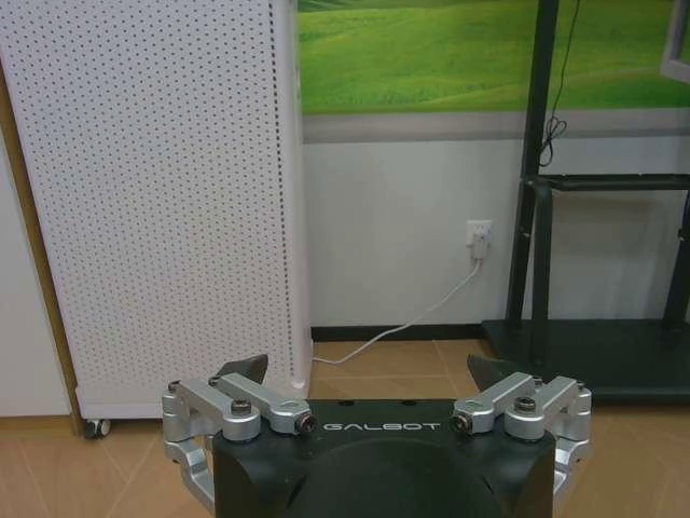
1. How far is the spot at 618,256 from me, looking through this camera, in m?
1.44 metres
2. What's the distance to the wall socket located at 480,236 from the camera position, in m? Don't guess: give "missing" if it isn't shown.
1.38 metres
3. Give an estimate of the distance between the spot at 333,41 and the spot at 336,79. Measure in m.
0.10 metres
